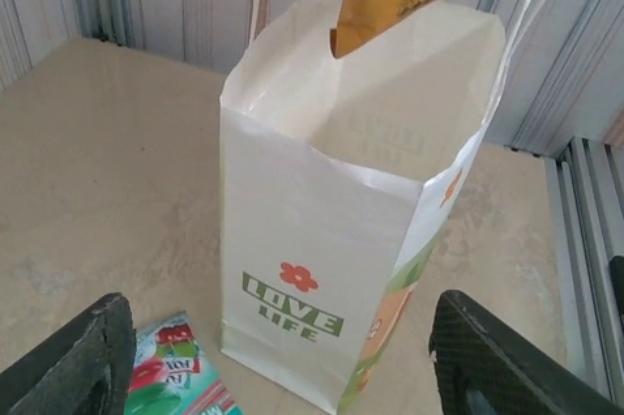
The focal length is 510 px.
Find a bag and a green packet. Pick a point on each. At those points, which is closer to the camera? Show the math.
Bag: at (311, 240), depth ≈ 29.4 cm
Green packet: at (180, 410), depth ≈ 36.7 cm
Compare the depths: 29.4 < 36.7
Closer to the camera: bag
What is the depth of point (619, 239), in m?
0.58
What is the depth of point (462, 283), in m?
0.51
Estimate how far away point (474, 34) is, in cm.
37.9
